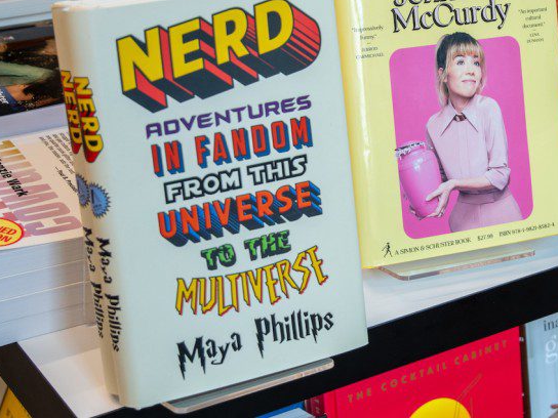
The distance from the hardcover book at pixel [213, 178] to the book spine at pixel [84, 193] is 68 millimeters.
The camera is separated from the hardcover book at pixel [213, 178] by 817 millimeters.
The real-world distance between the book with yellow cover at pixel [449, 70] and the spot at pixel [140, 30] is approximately 205 millimeters.
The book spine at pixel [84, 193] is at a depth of 805 millimeters.
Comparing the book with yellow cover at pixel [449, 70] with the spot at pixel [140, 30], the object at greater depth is the book with yellow cover at pixel [449, 70].
